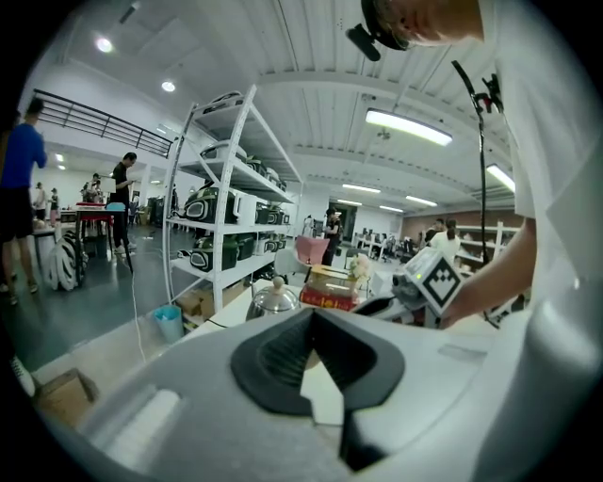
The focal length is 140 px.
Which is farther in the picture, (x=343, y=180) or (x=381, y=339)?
(x=343, y=180)

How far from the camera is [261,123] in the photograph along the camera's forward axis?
0.874 meters

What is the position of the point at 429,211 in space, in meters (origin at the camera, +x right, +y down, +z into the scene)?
(4.265, -0.980, 4.130)

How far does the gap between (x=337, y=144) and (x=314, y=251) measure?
7.561ft

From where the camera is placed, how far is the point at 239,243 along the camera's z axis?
50.13 inches

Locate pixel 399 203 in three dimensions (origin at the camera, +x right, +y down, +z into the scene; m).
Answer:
(3.162, -1.224, 4.398)

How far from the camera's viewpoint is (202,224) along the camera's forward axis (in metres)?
0.781

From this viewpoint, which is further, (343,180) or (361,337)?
(343,180)

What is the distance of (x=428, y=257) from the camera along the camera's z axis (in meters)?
0.179

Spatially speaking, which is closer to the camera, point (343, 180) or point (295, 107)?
point (295, 107)

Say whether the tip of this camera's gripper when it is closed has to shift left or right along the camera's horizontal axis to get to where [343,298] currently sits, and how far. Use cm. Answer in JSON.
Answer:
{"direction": "right", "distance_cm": 14.4}

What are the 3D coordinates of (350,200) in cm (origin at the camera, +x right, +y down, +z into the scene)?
(143.8, -130.5, 469.7)

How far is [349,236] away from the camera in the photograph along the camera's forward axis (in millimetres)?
4968

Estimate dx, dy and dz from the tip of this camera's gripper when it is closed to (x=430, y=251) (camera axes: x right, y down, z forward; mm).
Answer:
(184, -33, 75)

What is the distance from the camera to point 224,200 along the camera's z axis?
28.88 inches

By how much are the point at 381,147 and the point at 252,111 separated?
265.3 centimetres

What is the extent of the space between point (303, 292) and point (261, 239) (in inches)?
45.42

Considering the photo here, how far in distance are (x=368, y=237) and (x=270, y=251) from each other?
12.869ft

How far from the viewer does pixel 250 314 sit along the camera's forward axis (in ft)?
0.883

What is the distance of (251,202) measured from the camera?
1.040 metres

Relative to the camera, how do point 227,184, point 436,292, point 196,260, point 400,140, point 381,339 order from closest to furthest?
point 381,339 → point 436,292 → point 227,184 → point 196,260 → point 400,140

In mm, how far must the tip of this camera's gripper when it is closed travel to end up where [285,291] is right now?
212

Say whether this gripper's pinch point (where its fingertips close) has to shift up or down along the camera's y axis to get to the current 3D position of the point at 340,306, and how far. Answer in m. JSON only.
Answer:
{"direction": "down", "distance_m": 0.241}

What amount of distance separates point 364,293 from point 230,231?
239.5cm

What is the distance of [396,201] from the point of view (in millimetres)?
4391

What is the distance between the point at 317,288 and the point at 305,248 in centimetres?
207.7

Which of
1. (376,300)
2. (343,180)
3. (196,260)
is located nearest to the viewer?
(376,300)
